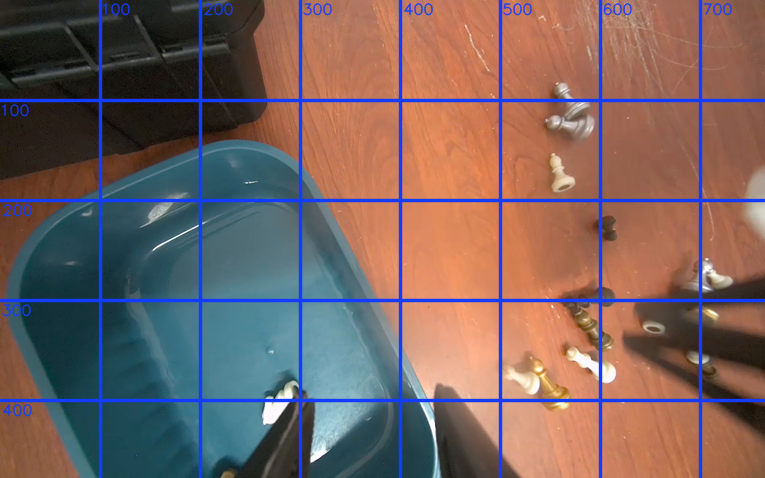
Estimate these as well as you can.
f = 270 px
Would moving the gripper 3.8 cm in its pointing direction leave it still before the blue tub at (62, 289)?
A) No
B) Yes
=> B) Yes
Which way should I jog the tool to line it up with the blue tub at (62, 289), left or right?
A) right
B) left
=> B) left
